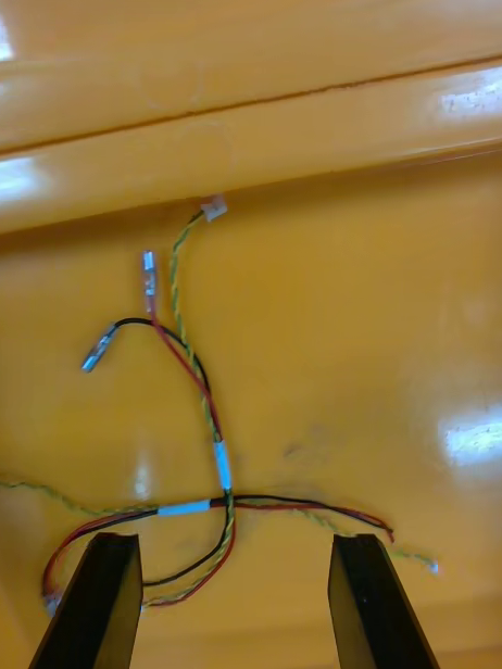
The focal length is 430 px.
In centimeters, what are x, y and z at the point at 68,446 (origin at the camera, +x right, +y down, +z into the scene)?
(-8.0, 4.9, 18.5)

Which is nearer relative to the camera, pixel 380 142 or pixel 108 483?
pixel 380 142

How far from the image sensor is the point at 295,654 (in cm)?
24.1

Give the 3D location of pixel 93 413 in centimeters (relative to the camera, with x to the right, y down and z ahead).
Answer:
(-6.7, 3.3, 17.9)

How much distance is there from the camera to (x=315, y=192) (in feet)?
0.498

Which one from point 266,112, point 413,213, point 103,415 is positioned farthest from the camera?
point 103,415

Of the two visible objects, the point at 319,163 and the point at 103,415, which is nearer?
the point at 319,163

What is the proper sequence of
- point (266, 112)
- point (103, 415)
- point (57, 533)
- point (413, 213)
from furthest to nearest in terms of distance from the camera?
point (57, 533) > point (103, 415) > point (413, 213) > point (266, 112)

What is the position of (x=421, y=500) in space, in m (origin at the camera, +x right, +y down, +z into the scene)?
(0.080, 0.078, 0.203)

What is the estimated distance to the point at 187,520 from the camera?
0.661 ft

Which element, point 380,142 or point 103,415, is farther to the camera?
point 103,415

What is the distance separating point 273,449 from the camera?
0.189 meters

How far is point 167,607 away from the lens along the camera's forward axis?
223 millimetres

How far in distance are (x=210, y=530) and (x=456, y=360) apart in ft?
0.447

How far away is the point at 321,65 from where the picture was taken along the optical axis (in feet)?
0.268

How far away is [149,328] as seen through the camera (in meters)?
0.167

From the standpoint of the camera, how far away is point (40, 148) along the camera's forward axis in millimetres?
85

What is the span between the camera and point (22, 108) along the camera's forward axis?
82mm

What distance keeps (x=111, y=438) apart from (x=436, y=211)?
0.158 m

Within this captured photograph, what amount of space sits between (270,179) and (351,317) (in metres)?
0.090

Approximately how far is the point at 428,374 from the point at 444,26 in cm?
12.9

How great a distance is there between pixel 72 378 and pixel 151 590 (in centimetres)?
12.5

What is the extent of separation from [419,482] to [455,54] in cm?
17.4
